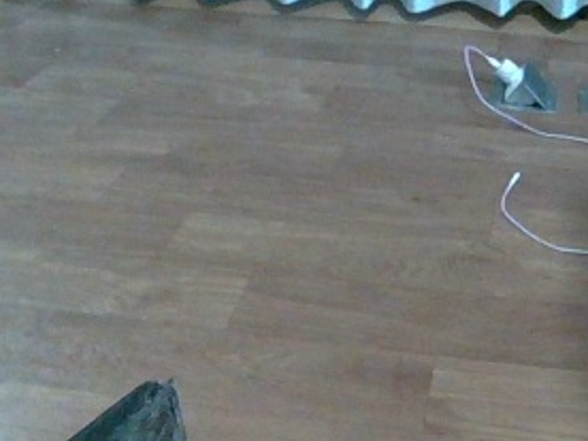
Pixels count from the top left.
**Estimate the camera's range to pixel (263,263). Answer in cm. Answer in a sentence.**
Relative to the camera, pixel (263,263) sits at a depth of 107.8 cm.

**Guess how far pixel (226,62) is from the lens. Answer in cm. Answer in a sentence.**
Along the camera's viewing axis, pixel (226,62) is 161.0 cm out.

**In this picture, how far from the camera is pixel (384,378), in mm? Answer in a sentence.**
Pixel (384,378) lies at roughly 892 mm from the camera.

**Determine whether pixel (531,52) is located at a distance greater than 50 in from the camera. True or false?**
true

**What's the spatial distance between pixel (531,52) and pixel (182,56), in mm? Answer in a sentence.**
The distance from pixel (531,52) to pixel (182,56) is 666 mm.

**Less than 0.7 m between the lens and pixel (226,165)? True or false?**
false

